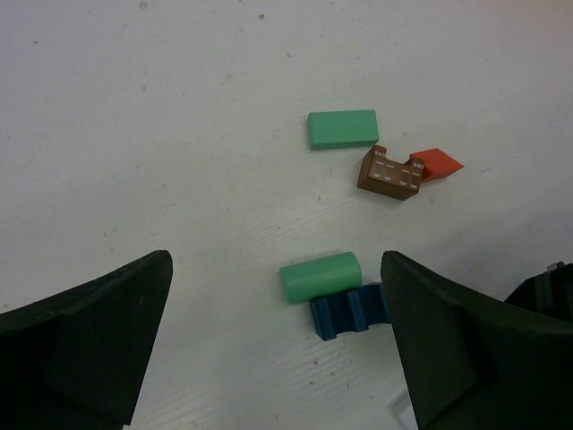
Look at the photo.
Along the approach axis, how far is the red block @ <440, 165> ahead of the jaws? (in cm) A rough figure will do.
15 cm

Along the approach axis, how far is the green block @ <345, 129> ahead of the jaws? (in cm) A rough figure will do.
18 cm

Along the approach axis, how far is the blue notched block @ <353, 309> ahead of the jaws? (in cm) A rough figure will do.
4 cm

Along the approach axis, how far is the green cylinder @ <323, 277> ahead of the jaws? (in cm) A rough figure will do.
6 cm

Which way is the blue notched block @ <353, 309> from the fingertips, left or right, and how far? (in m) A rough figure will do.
0.05 m to the right

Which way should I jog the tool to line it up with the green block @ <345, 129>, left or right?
right

